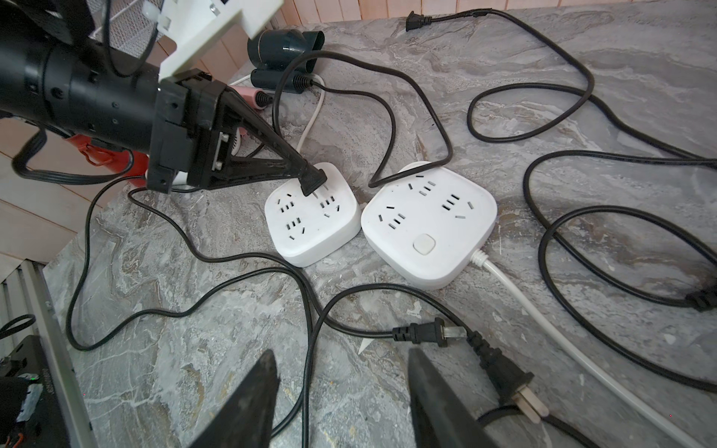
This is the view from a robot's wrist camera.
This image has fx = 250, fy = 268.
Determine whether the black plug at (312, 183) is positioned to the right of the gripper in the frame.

No

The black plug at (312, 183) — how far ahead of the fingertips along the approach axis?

Approx. 166 mm

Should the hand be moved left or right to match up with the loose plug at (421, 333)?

Right

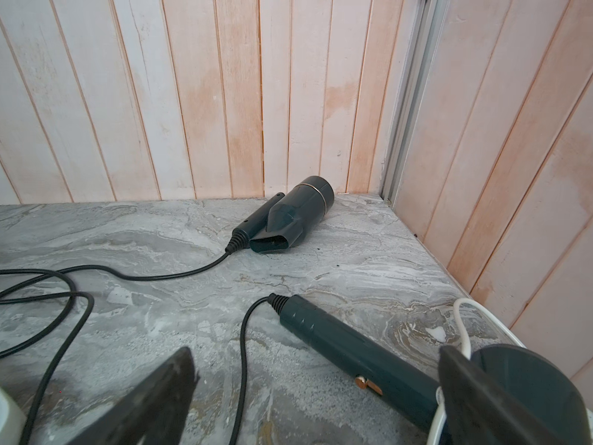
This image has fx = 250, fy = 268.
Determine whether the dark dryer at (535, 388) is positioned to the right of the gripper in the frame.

Yes

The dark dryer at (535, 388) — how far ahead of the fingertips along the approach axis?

Approx. 47 mm

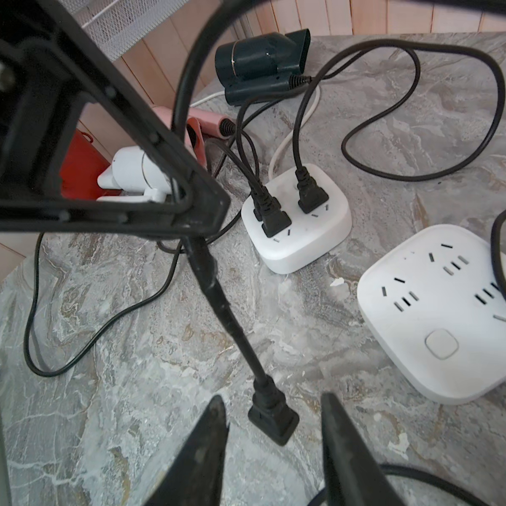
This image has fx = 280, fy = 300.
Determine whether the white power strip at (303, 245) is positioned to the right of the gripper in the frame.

Yes

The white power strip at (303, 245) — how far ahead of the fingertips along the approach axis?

Approx. 167 mm

